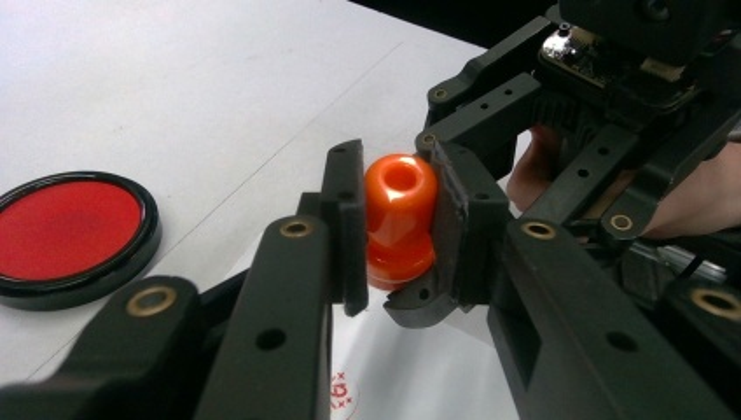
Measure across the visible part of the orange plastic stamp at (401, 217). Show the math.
Real size: about 3.5 cm
Opposite edges: (401, 154), (401, 286)
Size in pixels = 286 - 154 = 132 px
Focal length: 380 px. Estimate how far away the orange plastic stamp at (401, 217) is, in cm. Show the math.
Depth = focal length * real size / size in pixels = 380 * 3.5 / 132 = 10.1 cm
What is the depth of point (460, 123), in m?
0.133
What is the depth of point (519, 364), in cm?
7.1
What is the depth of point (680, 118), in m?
0.114
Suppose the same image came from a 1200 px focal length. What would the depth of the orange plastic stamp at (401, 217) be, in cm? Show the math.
Depth = focal length * real size / size in pixels = 1200 * 3.5 / 132 = 31.8 cm
